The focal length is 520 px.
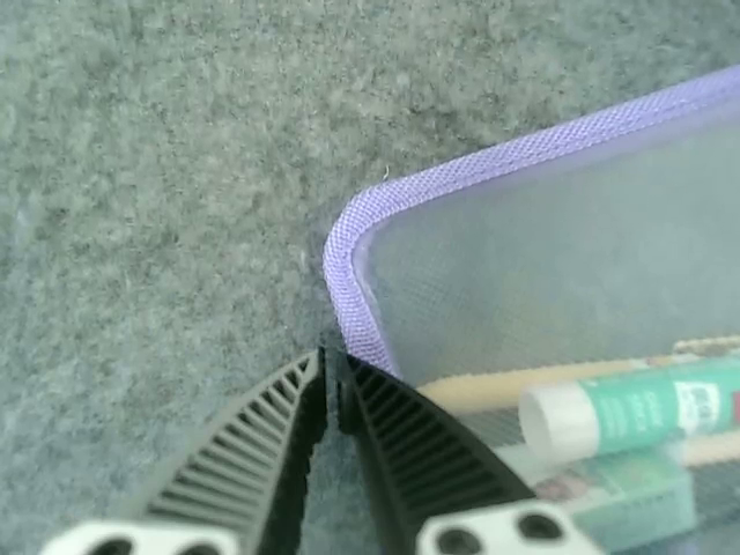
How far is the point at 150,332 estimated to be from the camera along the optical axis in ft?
0.505

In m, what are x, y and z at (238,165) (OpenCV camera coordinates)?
(-0.042, -0.037, 0.170)

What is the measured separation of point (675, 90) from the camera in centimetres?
18.9

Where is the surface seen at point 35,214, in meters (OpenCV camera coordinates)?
(-0.101, -0.019, 0.159)

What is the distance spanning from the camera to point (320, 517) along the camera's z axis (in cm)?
14.7

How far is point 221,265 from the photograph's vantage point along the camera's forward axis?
16.1cm

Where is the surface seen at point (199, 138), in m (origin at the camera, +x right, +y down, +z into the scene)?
(-0.055, -0.046, 0.171)

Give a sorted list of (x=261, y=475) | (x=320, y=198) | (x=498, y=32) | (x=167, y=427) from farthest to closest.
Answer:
(x=498, y=32), (x=320, y=198), (x=167, y=427), (x=261, y=475)

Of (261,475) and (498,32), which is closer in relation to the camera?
(261,475)

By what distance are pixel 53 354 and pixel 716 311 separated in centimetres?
20.6

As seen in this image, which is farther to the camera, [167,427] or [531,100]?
[531,100]

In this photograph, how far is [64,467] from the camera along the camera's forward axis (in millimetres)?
143

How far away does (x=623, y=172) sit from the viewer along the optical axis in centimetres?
18.2

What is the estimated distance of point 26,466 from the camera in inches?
5.58

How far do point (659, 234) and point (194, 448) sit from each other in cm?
16.1

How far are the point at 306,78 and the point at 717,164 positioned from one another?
0.486ft

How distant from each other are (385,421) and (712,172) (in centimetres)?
15.7

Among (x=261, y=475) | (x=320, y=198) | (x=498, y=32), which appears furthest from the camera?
(x=498, y=32)

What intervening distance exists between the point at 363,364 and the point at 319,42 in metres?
0.120

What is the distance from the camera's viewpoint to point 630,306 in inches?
6.70

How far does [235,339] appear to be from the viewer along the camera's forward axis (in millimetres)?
156

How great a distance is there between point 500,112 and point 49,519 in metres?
0.186
